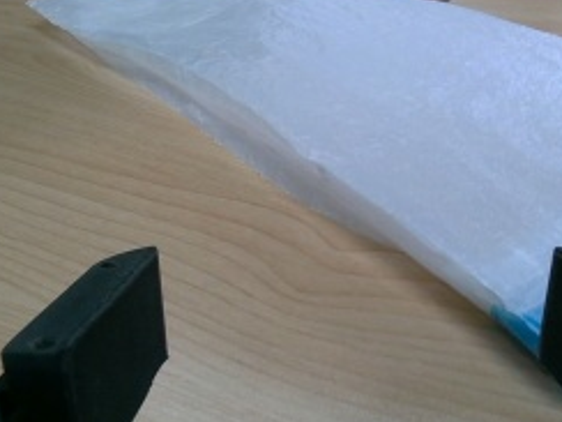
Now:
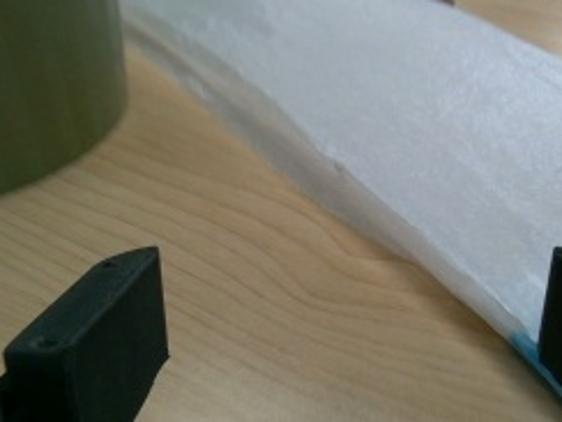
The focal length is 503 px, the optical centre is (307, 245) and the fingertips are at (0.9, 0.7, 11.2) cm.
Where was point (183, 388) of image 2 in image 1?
[174, 384]
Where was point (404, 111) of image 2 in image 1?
[392, 108]
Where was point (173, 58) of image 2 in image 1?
[173, 90]
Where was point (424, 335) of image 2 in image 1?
[408, 318]
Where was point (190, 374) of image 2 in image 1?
[181, 372]
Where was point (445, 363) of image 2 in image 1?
[428, 343]
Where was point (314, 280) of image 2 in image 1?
[301, 276]
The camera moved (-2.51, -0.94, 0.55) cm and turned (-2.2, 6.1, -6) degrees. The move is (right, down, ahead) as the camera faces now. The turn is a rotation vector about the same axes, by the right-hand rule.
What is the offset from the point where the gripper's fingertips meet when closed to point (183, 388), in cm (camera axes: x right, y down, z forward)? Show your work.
In image 1: (174, 384)
Lens distortion: small
With the camera's turn undone = (174, 384) rotated by (2.2, -6.1, 6) degrees = (103, 350)
Shift in x = 103 - 183 = -80 px
Pixels from centre = 103 - 307 = -204 px
Depth = (focal length * move right - pixels from centre * move ahead) / shift = (503 * (-2.51) - (-204) * 0.55) / (-80) = (-1262.53 - (-112.2)) / (-80) = -1150.33 / (-80) = 14.4 cm
Right of the camera = (x - centre x) * depth / focal length = (183 - 307) * 14.4 / 503 = -3.5 cm
Down from the camera = (y - centre y) * depth / focal length = (388 - 245) * 14.4 / 503 = 4.1 cm
Offset = (right, down, depth) - fingertips = (-3.5, 4.1, 14.4) - (0.9, 0.7, 11.2) = (-4.4, 3.4, 3.2) cm
If I closed now, would that point be between the fingertips? no
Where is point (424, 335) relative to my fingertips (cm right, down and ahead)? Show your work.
In image 1: (408, 318)
Lens distortion: small
With the camera's turn undone = (408, 318) rotated by (2.2, -6.1, 6) degrees = (346, 305)
Shift in x = 346 - 424 = -78 px
Pixels from centre = 346 - 307 = 39 px
Depth = (focal length * move right - pixels from centre * move ahead) / shift = (503 * (-2.51) - 39 * 0.55) / (-78) = (-1262.53 - 21.45) / (-78) = -1283.98 / (-78) = 16.5 cm
Right of the camera = (x - centre x) * depth / focal length = (424 - 307) * 16.5 / 503 = 3.8 cm
Down from the camera = (y - centre y) * depth / focal length = (335 - 245) * 16.5 / 503 = 3.0 cm
Offset = (right, down, depth) - fingertips = (3.8, 3.0, 16.5) - (0.9, 0.7, 11.2) = (2.9, 2.3, 5.3) cm
If I closed now, would that point be between the fingertips? no
